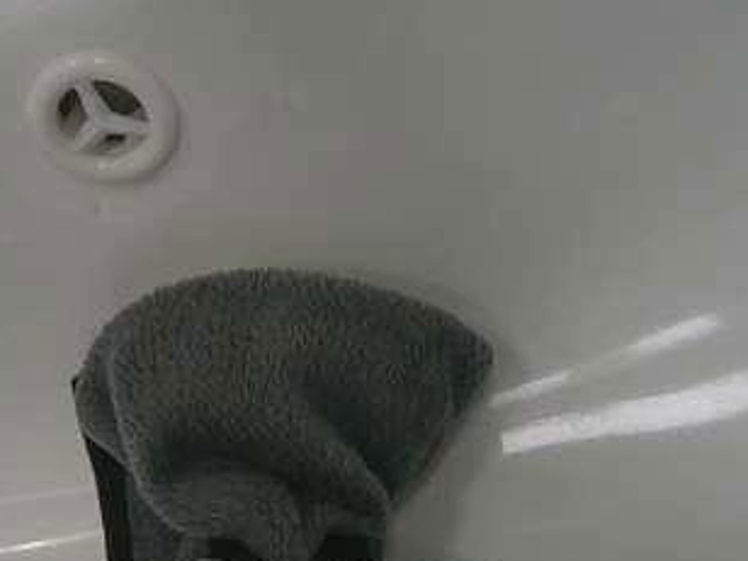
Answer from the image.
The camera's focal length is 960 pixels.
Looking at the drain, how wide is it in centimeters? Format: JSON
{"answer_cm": 2.9}
